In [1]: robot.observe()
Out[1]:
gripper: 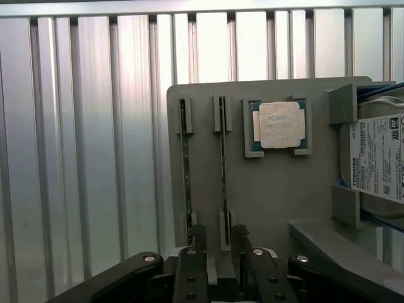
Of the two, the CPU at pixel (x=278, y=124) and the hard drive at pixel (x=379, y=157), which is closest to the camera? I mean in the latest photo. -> hard drive
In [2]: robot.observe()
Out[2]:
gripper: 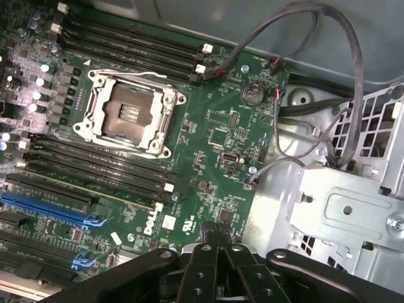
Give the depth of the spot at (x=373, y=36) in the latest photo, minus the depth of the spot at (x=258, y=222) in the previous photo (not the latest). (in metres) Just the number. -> -0.074
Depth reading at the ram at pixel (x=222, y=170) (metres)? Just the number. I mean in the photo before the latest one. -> 0.239
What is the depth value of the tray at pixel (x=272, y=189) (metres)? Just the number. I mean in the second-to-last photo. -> 0.247
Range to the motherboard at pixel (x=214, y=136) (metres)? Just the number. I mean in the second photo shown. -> 0.250
